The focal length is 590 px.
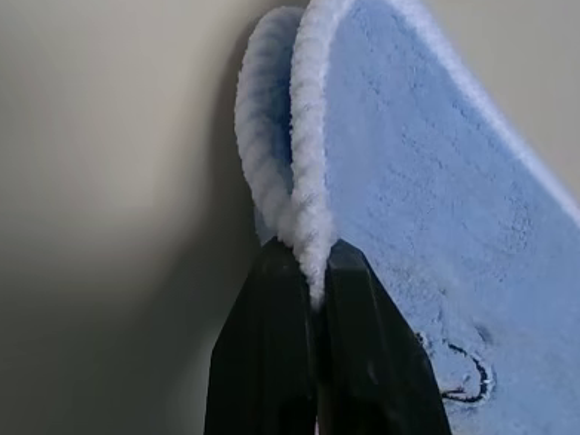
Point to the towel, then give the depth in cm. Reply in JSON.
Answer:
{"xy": [442, 214], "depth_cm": 17.0}

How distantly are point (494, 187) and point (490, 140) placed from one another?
0.015 metres

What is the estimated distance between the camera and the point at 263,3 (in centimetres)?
16.3

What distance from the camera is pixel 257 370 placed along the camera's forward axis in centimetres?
7.8

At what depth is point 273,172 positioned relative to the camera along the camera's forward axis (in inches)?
4.66

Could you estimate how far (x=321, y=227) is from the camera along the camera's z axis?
10.6cm

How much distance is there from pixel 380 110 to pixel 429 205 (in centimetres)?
3.2

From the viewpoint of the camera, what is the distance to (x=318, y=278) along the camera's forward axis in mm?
102

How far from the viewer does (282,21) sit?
0.134 m

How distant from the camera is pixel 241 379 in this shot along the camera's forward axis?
0.077m

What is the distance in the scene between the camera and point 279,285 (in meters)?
0.093

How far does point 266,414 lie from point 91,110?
0.085 meters

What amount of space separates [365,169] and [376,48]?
3.2 cm

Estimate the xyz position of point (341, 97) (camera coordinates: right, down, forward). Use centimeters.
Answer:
(1.2, -2.9, 14.1)

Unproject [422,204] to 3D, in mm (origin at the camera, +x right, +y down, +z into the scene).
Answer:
(36, -4, 164)
